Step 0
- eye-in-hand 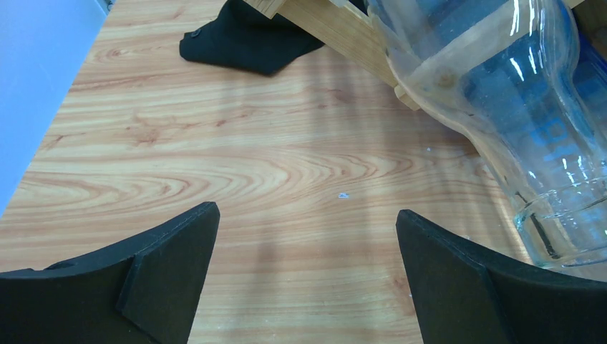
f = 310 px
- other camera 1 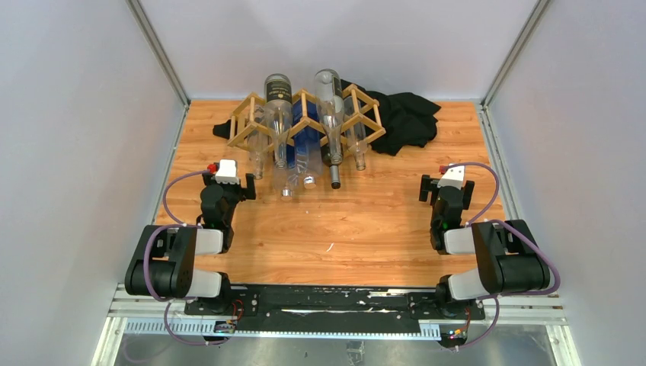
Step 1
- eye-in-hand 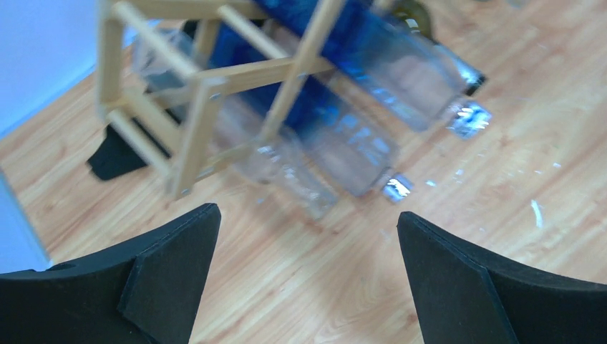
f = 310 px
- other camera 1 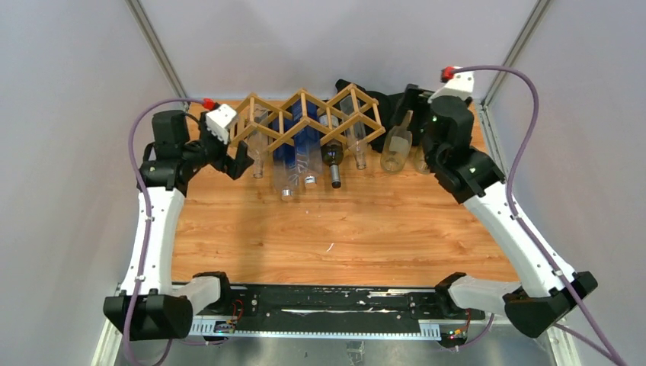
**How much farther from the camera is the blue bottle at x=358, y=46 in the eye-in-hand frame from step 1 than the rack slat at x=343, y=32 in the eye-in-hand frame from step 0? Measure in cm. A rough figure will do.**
15 centimeters.

